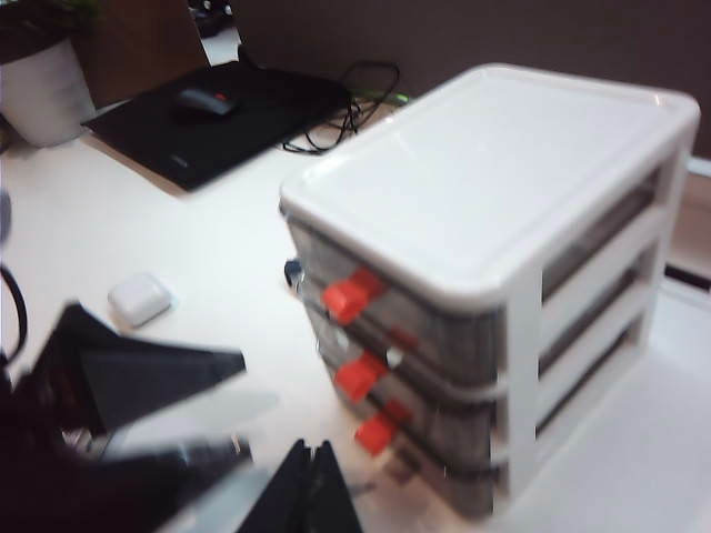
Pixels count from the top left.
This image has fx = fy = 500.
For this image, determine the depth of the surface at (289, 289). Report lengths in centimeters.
44.2 cm.

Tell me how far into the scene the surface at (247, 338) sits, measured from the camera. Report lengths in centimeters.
40.7 cm.

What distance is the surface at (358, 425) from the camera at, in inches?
12.8 in.

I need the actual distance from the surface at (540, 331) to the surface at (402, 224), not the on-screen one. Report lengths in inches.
2.9 in.

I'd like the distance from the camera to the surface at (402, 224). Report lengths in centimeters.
21.3 cm.

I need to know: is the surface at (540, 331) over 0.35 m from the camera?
Nope.

